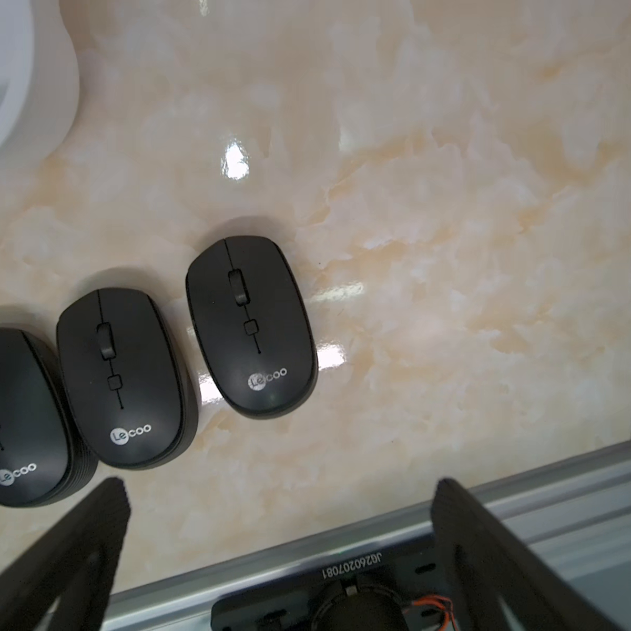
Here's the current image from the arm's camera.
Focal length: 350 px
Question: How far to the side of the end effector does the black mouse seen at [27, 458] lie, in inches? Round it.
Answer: For the black mouse seen at [27, 458]: 5in to the left.

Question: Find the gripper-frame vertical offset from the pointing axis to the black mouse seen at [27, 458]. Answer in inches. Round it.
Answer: The gripper's vertical error to the black mouse seen at [27, 458], expressed in its own frame, is 2in down.

